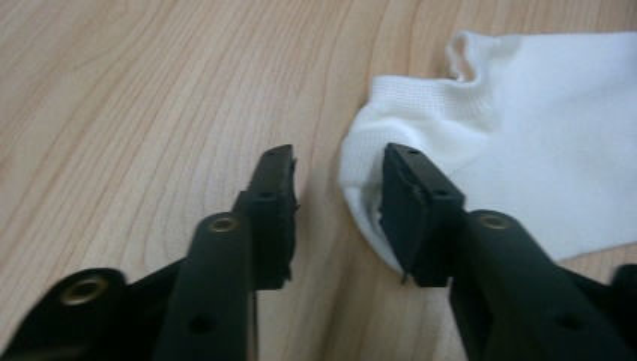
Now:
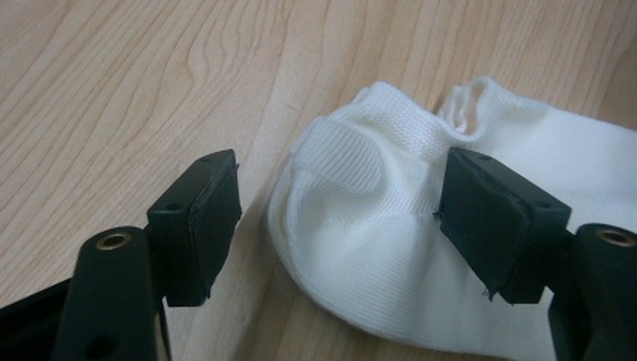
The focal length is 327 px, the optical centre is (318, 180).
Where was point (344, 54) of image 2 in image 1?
[336, 236]
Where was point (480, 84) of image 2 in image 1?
moved
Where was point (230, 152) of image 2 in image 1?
on the gripper
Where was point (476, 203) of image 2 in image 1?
on the gripper
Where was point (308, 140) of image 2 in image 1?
moved
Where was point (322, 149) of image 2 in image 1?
moved
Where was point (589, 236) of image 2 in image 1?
on the gripper
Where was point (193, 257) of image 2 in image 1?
on the gripper
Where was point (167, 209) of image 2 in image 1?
on the gripper
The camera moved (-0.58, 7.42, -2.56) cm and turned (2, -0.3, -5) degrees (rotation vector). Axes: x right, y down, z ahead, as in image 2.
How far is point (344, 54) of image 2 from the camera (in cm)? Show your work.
Same point in image 1: (336, 236)
Lens distortion: small
Corrected for the turn = (336, 236) rotated by (-2, 0.3, 5) degrees = (332, 249)
Shift in y = 249 - 54 = 195 px
Pixels from centre = 249 - 180 = 69 px
Depth = (focal length * move down - pixels from centre * move ahead) / shift = (327 * 7.42 - 69 * (-2.56)) / 195 = (2426.34 - (-176.64)) / 195 = 2602.98 / 195 = 13.3 cm
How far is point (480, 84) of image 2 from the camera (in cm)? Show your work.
Same point in image 1: it moved, so can't triangulate
Depth by eye: about 11.1 cm
